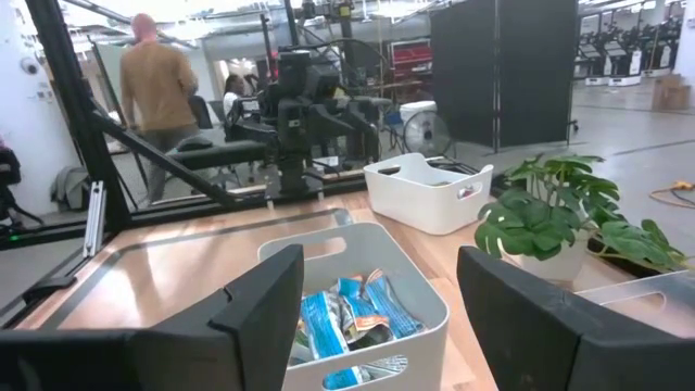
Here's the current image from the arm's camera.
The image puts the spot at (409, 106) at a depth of 169 inches.
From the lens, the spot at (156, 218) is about 28 inches away.
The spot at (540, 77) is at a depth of 139 inches.
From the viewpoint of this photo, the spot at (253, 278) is 3 inches away.
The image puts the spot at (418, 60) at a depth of 164 inches.
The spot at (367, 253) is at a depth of 16 inches.
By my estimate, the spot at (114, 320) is 17 inches from the camera.
